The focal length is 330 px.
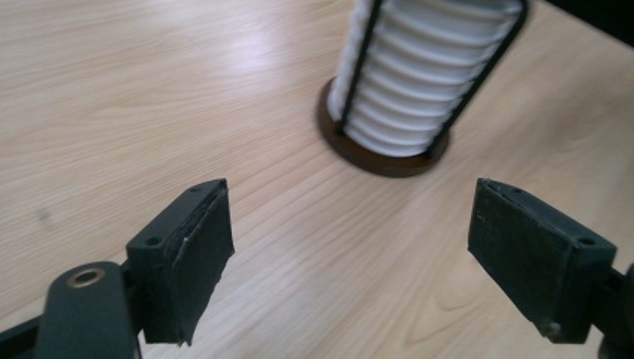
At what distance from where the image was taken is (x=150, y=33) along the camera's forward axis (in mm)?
278

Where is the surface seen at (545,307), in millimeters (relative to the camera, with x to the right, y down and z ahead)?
(50, 28, 71)

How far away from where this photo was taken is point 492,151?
0.862 ft

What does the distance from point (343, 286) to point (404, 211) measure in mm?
68

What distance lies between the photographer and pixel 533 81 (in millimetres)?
337

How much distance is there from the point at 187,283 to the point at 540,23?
528 mm

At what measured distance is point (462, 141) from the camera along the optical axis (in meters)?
0.26

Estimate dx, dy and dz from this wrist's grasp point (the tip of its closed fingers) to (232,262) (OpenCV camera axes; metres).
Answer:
(-0.056, 0.037, 0.062)

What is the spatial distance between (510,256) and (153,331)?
3.34 inches

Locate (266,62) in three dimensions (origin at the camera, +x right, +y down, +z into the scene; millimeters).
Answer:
(-44, -102, 281)

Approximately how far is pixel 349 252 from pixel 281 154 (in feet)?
0.27

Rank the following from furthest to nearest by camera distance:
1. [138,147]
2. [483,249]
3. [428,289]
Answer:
[138,147], [428,289], [483,249]

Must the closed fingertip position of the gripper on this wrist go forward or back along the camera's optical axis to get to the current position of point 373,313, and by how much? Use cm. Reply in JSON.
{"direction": "forward", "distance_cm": 5.9}

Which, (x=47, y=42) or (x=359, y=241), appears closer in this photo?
(x=359, y=241)

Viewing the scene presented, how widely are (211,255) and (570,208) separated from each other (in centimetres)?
26.7

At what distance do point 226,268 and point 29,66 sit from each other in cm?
21.4

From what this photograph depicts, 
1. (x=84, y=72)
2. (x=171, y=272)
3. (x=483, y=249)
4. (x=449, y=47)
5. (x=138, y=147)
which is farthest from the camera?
(x=84, y=72)

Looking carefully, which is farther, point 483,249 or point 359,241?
point 359,241

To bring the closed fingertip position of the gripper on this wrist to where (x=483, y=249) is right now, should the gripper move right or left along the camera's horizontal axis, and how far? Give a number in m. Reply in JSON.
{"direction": "right", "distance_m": 0.038}

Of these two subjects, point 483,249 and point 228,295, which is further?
point 228,295

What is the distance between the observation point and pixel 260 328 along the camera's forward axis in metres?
0.16

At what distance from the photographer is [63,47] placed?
9.86 inches

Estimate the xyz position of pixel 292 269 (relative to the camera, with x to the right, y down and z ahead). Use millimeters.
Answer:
(-14, 50, 179)

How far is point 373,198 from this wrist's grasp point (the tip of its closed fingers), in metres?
0.11

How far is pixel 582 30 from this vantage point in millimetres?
432

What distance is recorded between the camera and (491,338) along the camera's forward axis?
175 millimetres

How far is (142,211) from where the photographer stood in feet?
0.60
